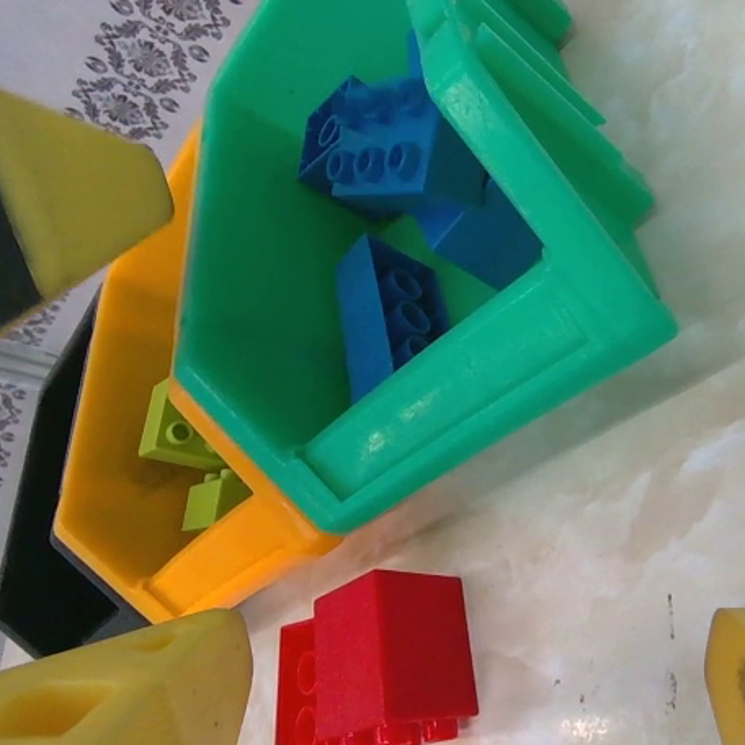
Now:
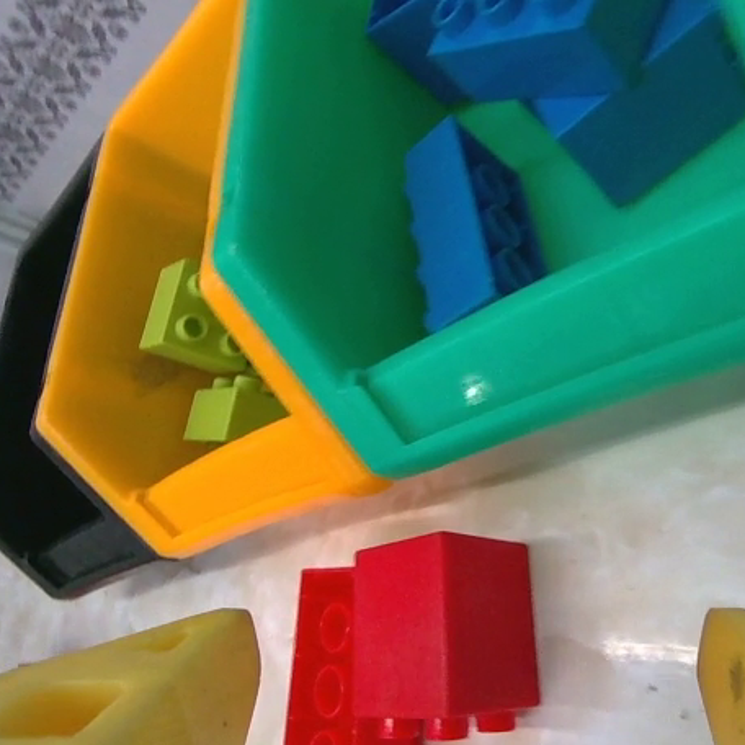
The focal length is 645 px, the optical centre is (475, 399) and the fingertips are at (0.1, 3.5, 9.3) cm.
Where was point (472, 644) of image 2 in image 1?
[409, 661]
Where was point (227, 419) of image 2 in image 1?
[215, 507]
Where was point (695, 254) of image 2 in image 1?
[510, 323]
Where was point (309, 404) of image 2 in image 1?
[263, 480]
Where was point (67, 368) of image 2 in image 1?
[79, 481]
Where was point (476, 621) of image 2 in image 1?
[411, 642]
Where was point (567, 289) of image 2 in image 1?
[436, 359]
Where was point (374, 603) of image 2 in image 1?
[330, 639]
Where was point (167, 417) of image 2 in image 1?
[166, 513]
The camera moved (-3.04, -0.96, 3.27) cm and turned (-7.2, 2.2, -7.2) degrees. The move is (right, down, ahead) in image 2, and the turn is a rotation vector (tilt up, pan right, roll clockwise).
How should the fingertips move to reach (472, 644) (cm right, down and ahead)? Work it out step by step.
In image 1: (409, 661)
Lens distortion: small
Corrected for the turn = (409, 661) rotated by (7.2, -2.2, 7.2) degrees = (361, 561)
Parallax in x = 361 − 472 = -111 px
Pixels from centre = 361 − 475 = -114 px
Depth = (focal length × move right − pixels from centre × move ahead) / parallax = (645 × (-3.04) − (-114) × 3.27) / (-111) = (-1960.8 − (-372.78)) / (-111) = -1588.02 / (-111) = 14.3 cm
Right of the camera = (x − centre x) × depth / focal length = (472 − 475) × 14.3 / 645 = -0.1 cm
Down from the camera = (y − centre y) × depth / focal length = (644 − 399) × 14.3 / 645 = 5.4 cm
Offset = (right, down, depth) − fingertips = (-0.1, 5.4, 14.3) − (0.1, 3.5, 9.3) = (-0.2, 1.9, 5.0) cm
Between the fingers? no
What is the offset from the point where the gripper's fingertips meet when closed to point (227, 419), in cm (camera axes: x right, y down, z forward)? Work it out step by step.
In image 1: (215, 507)
Lens distortion: small
Corrected for the turn = (215, 507) rotated by (7.2, -2.2, 7.2) degrees = (182, 391)
Parallax in x = 182 − 227 = -45 px
Pixels from centre = 182 − 475 = -293 px
Depth = (focal length × move right − pixels from centre × move ahead) / parallax = (645 × (-3.04) − (-293) × 3.27) / (-45) = (-1960.8 − (-958.11)) / (-45) = -1002.69 / (-45) = 22.3 cm
Right of the camera = (x − centre x) × depth / focal length = (227 − 475) × 22.3 / 645 = -8.6 cm
Down from the camera = (y − centre y) × depth / focal length = (419 − 399) × 22.3 / 645 = 0.7 cm
Offset = (right, down, depth) − fingertips = (-8.6, 0.7, 22.3) − (0.1, 3.5, 9.3) = (-8.7, -2.8, 13.0) cm
Between the fingers? no
